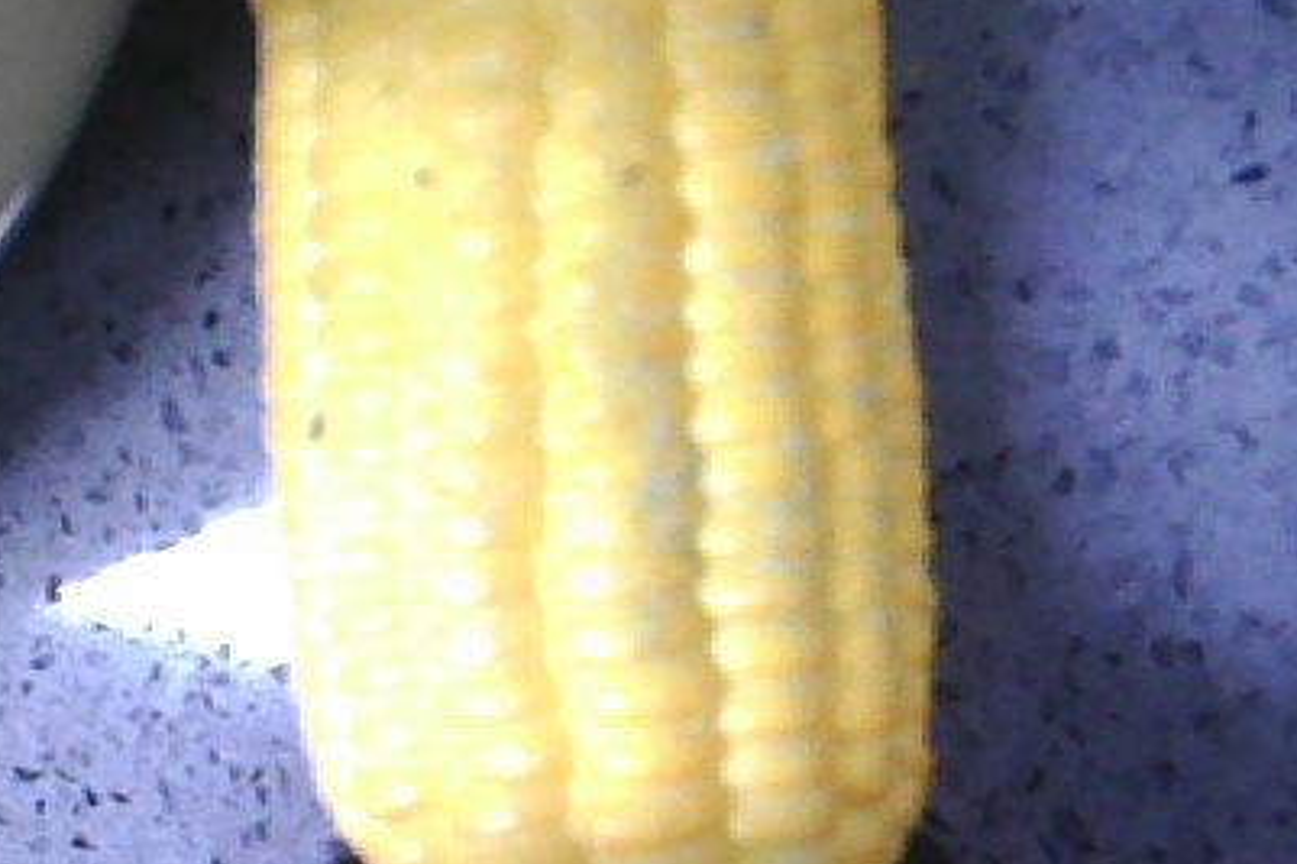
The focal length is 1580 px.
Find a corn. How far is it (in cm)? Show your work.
Location: (593, 409)
Endpoints: (291, 567), (924, 527)
Span in the image = sqrt((924 - 291)**2 + (567 - 527)**2) = 634 px
Physical span ~ 3.9 cm
Depth = focal length * physical span / span in the image = 1580 * 3.9 / 634 = 9.7 cm
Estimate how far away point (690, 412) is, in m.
0.091
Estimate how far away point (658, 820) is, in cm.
8.9
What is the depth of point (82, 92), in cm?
12.7
